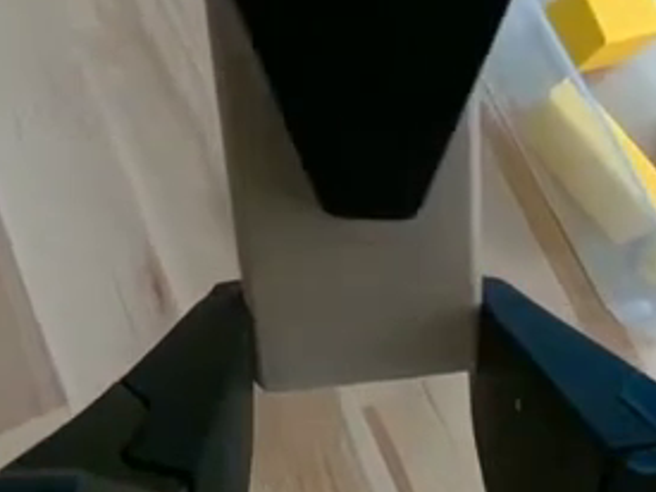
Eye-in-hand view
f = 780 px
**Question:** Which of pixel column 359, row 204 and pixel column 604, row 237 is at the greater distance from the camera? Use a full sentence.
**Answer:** Between pixel column 359, row 204 and pixel column 604, row 237, the greater distance from the camera belongs to pixel column 604, row 237.

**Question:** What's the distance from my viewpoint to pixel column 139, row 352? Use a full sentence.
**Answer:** Seen from the camera, pixel column 139, row 352 lies at a depth of 25.8 cm.

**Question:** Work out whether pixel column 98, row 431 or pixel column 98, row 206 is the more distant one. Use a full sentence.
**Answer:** Checking pixel column 98, row 431 against pixel column 98, row 206, the farther from the camera turns out to be pixel column 98, row 206.

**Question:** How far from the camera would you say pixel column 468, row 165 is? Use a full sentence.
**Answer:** By my estimate, pixel column 468, row 165 is 9.1 cm from the camera.

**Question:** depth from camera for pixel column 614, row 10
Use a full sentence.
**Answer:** In this image, the depth of pixel column 614, row 10 is roughly 29.4 cm.

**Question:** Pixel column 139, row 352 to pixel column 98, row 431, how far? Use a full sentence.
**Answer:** Measured in 3D, the distance from pixel column 139, row 352 to pixel column 98, row 431 is 19.7 cm.

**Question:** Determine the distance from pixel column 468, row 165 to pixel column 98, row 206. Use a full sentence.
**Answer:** The distance from pixel column 468, row 165 to pixel column 98, row 206 is 19.9 cm.

